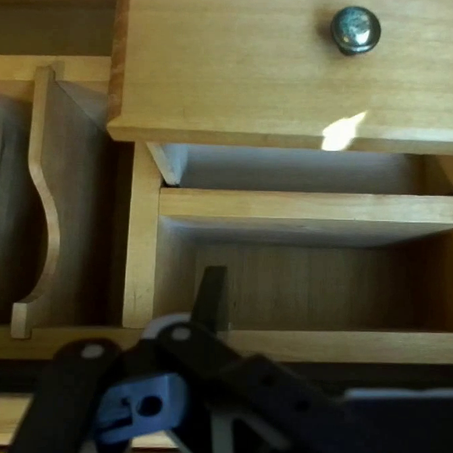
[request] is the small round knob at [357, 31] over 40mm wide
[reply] no
